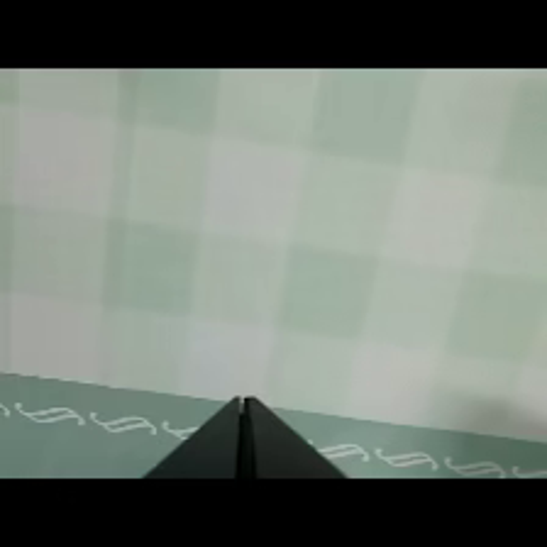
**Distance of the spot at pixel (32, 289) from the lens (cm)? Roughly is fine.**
27 cm.

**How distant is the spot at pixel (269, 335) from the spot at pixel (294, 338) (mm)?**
13 mm.

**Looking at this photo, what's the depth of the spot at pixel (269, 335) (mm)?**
283 mm.

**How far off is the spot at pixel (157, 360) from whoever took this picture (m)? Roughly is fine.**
0.29 m.

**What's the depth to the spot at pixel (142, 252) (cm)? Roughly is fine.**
27 cm.

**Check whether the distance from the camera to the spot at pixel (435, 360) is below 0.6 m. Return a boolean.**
True

